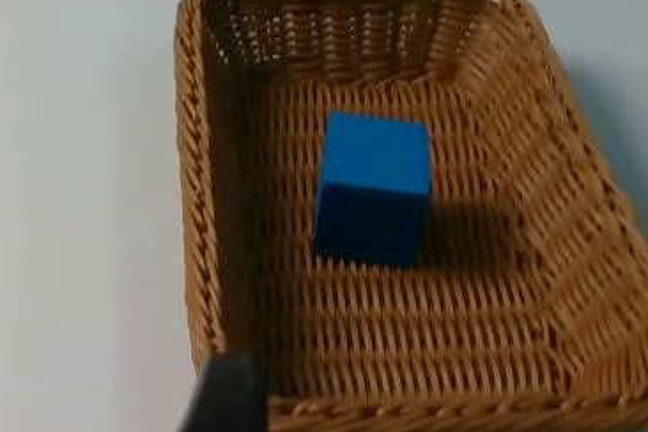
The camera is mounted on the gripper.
I need the width of the whole blue cube at column 372, row 195. The whole blue cube at column 372, row 195: about 5.0 cm.
Distance of the whole blue cube at column 372, row 195 relative to the wicker basket at column 530, row 337? Straight line: 9.9 cm.
How long is the whole blue cube at column 372, row 195? around 7.0 cm
